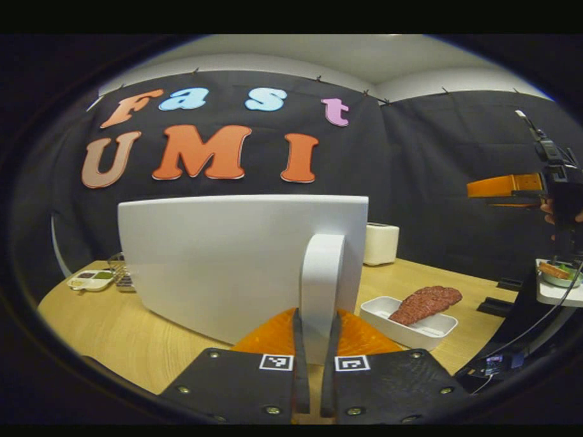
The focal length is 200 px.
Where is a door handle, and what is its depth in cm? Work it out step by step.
Position in the image: (319, 281)
Edge pixels: (299, 296), (336, 300)
Span in the image = sqrt((336 - 299)^2 + (300 - 296)^2) = 37 px
True span: about 2.2 cm
Depth = focal length * true span / span in the image = 200 * 2.2 / 37 = 11.9 cm
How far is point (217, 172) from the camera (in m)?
0.690
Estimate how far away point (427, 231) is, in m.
1.004
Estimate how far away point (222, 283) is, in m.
0.161
